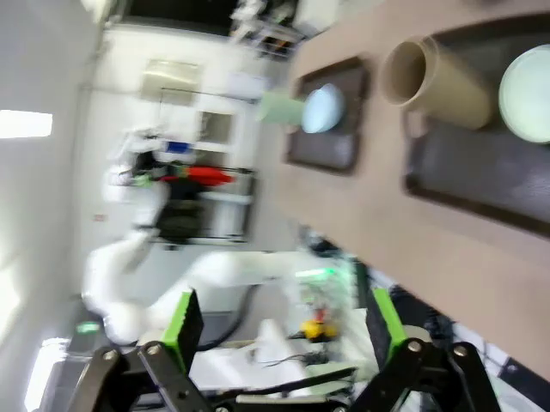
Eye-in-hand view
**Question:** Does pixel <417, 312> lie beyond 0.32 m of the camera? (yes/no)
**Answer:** Yes.

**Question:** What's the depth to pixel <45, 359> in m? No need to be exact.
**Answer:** 2.3

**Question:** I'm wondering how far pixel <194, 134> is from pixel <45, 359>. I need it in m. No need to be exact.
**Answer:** 3.3

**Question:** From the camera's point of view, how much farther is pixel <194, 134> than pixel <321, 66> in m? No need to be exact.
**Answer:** 3.1

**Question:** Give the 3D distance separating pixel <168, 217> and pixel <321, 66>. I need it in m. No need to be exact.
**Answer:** 3.4

